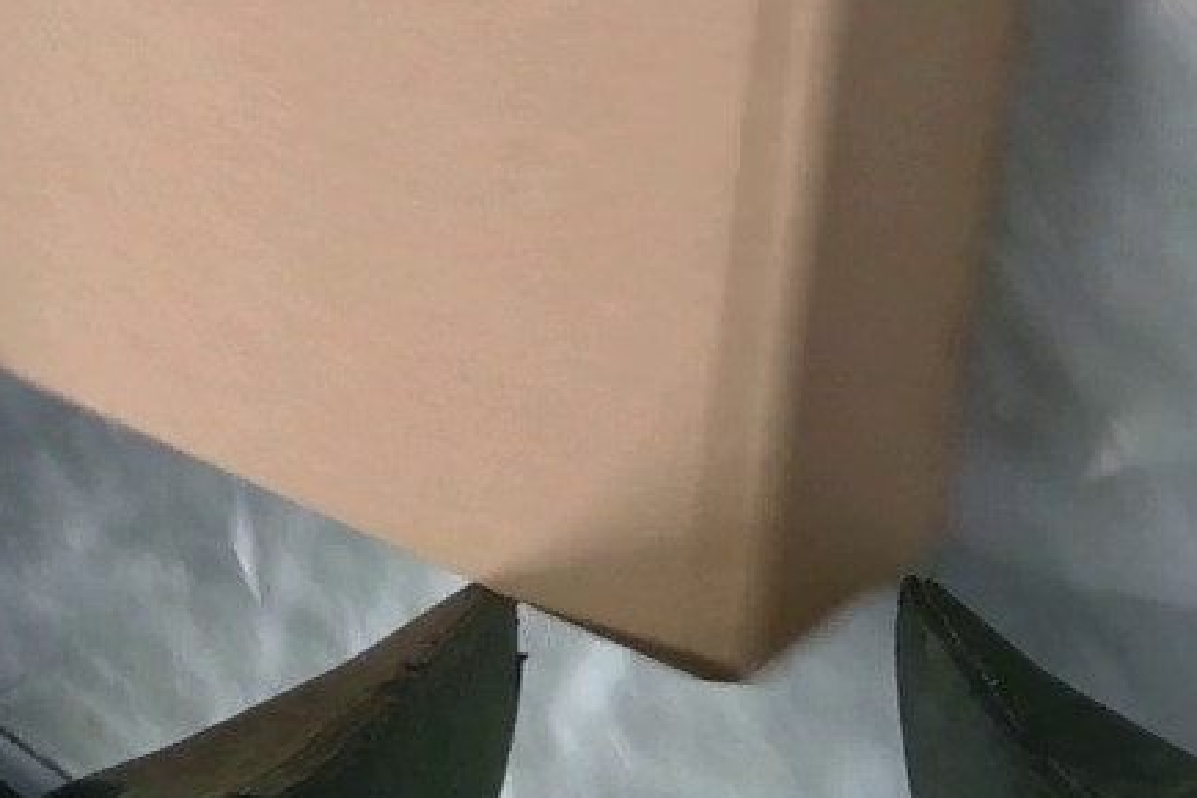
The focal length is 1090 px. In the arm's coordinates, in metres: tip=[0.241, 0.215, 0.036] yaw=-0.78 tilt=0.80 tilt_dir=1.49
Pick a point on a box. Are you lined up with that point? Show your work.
Box: at (496, 180)
Going straight down, the gripper lands at: (801, 547)
Error right in the image ~ -0.007 m
Error up in the image ~ 0.057 m
Image right, in the arm's axes = (cos(yaw), sin(yaw)) = (cos(-0.78), sin(-0.78)) = (0.711, -0.703)
Image up, in the arm's axes = (-sin(yaw), cos(yaw)) = (0.703, 0.711)
Move = error right * image right + error up * image up = -0.007 * (0.711, -0.703) + 0.057 * (0.703, 0.711) = (0.035, 0.045) m
Goal = tip + move = (0.241, 0.215) + (0.035, 0.045) = (0.276, 0.260) m
Distance to move = sqrt(0.035**2 + 0.045**2) = 0.057 m
Lined up (within 0.02 m)? 0.057 >= 0.02, so no
